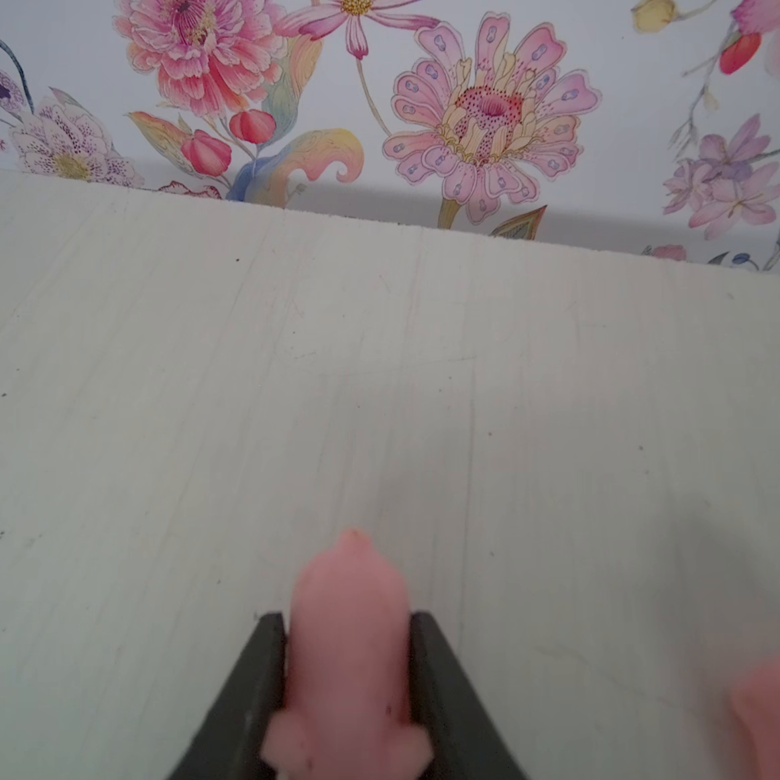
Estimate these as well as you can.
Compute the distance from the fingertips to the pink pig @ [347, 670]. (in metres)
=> approximately 0.016 metres
